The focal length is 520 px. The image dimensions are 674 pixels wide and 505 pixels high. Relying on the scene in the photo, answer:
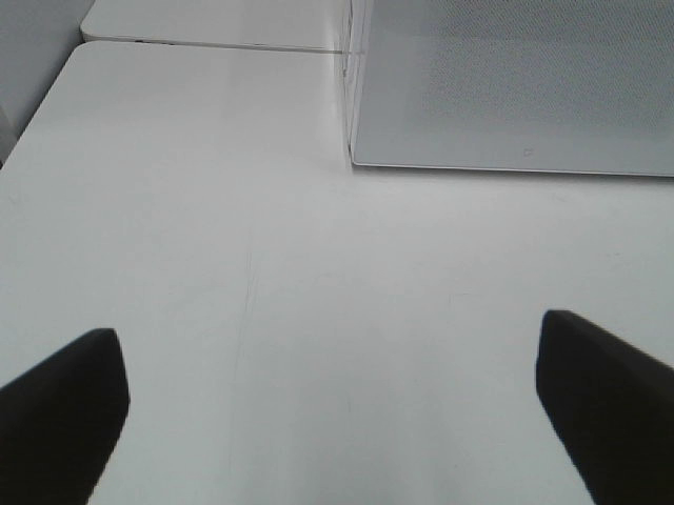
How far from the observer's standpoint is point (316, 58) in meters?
0.699

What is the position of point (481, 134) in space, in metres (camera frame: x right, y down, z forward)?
(0.141, -0.092, 0.502)

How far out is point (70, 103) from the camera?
608 mm

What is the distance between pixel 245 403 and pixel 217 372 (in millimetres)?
33

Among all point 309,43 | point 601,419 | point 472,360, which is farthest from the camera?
point 309,43

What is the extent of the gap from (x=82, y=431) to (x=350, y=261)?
365 millimetres

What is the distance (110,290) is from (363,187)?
0.253m

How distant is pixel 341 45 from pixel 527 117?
0.317 m

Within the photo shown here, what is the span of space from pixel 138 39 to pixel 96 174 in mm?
280

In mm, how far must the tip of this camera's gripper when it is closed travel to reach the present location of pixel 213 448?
264

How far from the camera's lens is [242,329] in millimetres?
409

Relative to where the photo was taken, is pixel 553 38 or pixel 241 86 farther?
pixel 241 86

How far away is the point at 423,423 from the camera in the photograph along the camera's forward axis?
0.364m

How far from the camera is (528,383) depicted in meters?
0.388

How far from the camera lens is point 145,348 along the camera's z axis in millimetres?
394

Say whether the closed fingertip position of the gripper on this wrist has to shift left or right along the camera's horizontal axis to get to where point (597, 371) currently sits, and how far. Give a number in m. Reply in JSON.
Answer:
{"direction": "right", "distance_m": 0.049}

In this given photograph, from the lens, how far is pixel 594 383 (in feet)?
0.327

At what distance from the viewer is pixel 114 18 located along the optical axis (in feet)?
2.470

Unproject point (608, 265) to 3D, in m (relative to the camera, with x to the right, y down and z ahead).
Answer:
(0.244, 0.032, 0.468)

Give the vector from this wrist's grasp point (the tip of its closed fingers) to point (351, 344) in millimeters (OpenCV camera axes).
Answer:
(13, 58, 283)

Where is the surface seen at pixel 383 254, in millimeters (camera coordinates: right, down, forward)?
(44, 22, 469)

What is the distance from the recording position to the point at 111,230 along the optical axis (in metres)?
0.474

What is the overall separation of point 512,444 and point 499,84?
295 mm

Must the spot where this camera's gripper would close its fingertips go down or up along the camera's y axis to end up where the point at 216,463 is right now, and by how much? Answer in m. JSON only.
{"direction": "down", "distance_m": 0.120}

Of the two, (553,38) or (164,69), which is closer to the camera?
(553,38)

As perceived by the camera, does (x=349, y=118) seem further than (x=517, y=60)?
Yes

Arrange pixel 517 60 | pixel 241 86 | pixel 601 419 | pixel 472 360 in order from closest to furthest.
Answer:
pixel 601 419 → pixel 472 360 → pixel 517 60 → pixel 241 86
